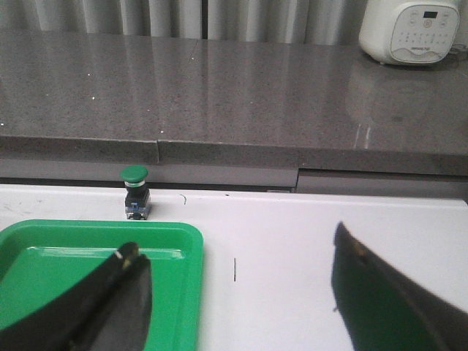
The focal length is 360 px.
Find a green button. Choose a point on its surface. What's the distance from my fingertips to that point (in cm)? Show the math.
Where the fingertips would meet: at (241, 265), depth ~ 11.7 cm
Green button: at (134, 173), depth ~ 51.0 cm
Ahead = object depth - fingertip depth = 51.0 - 11.7 = 39.3 cm
Right of the fingertips ~ -14.1 cm
Down from the fingertips ~ -2.3 cm
Total distance = sqrt(ahead**2 + right**2 + down**2) = sqrt(39.3**2 + (-14.1)**2 + (-2.3)**2) = 41.8 cm
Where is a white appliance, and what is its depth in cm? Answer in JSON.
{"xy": [404, 32], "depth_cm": 84.9}
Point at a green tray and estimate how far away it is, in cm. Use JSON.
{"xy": [46, 255], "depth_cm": 47.0}
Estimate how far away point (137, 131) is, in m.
0.568
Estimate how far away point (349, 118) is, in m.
0.649
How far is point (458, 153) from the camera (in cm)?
56.3
